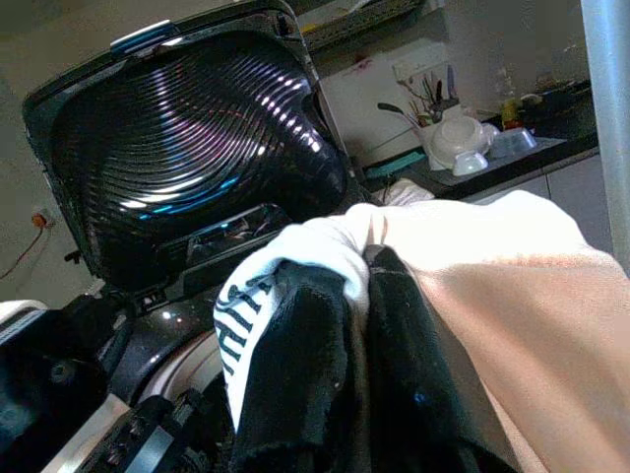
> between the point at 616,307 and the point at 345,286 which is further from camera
The point at 616,307.
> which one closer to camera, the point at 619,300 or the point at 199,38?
The point at 619,300.
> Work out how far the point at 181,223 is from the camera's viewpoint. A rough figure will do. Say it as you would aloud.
Six hundred ninety-nine millimetres.
